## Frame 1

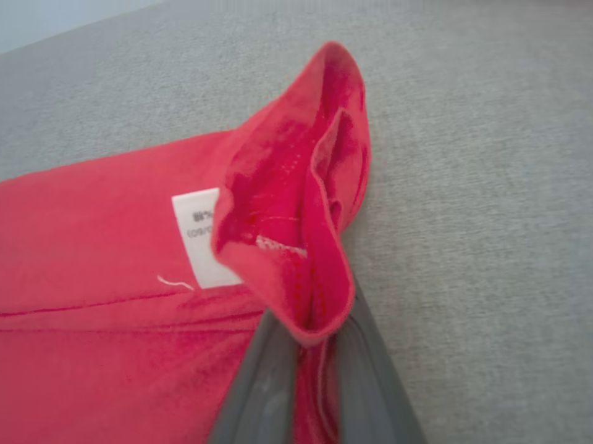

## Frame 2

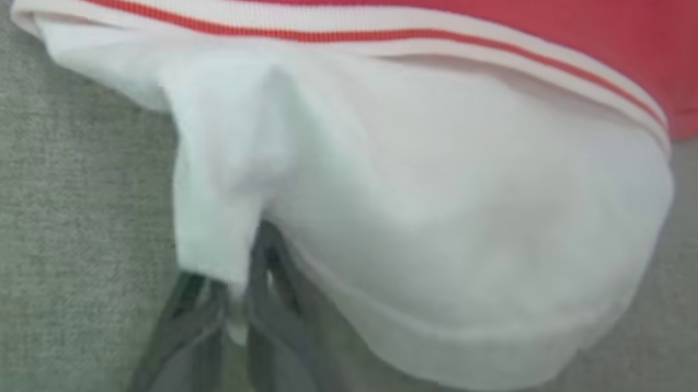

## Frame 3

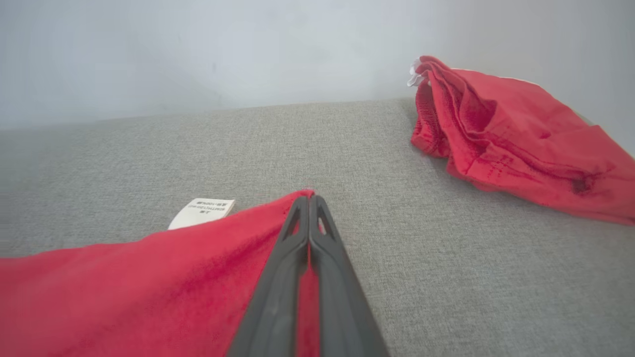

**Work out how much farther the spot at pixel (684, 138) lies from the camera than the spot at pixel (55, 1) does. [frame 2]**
9.3 cm

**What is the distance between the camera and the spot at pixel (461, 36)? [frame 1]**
17.0 cm

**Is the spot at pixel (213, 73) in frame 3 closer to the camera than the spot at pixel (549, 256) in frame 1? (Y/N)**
N

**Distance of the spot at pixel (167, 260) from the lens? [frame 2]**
10.3 cm

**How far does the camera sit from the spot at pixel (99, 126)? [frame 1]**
19.3 cm

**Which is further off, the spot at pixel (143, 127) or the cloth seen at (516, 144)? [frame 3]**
The spot at pixel (143, 127)

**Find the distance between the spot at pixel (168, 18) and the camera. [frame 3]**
34.1 cm

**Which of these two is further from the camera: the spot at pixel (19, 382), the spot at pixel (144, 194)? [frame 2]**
The spot at pixel (144, 194)

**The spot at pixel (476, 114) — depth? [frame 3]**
16.8 cm

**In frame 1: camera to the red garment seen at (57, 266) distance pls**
13.9 cm

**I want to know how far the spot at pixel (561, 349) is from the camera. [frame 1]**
8.4 cm

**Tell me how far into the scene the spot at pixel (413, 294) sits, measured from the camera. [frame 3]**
13.6 cm

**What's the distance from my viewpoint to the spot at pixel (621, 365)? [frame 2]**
14.7 cm

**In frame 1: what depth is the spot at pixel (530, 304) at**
9.2 cm

